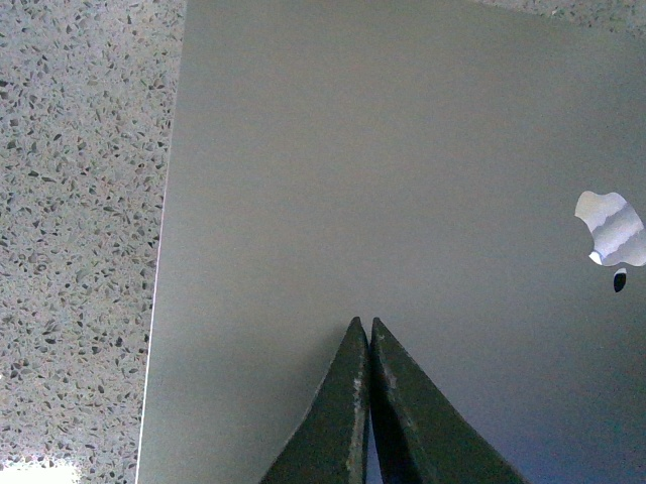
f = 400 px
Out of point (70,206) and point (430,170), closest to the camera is point (430,170).
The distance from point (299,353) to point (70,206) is 0.10 meters.
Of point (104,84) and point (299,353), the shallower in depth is point (299,353).
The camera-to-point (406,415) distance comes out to 0.07 meters.
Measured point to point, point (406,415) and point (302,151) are 0.07 meters apart.
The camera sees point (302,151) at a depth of 0.11 meters.
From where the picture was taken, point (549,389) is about 0.11 meters away.
